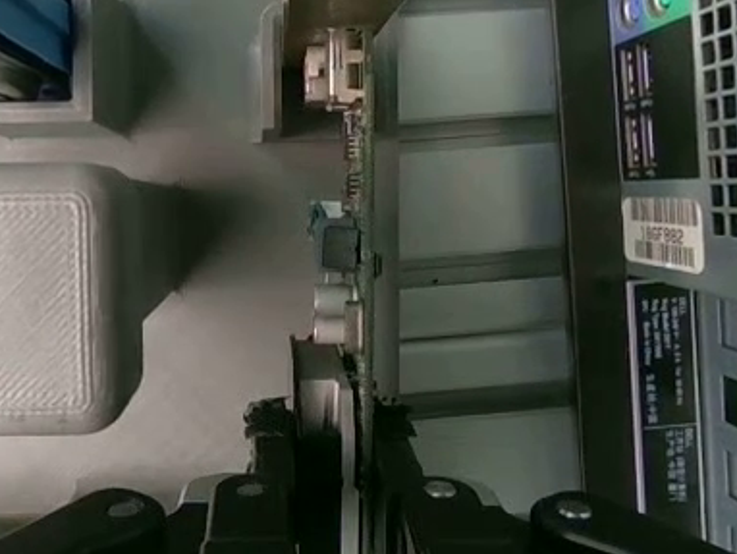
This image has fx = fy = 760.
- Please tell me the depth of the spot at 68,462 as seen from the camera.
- 21.5 cm
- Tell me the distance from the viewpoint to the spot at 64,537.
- 9.0 cm
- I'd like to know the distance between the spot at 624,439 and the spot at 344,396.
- 10.9 cm
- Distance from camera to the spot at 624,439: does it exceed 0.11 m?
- yep
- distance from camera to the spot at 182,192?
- 21.1 cm
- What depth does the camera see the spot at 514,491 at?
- 23.9 cm
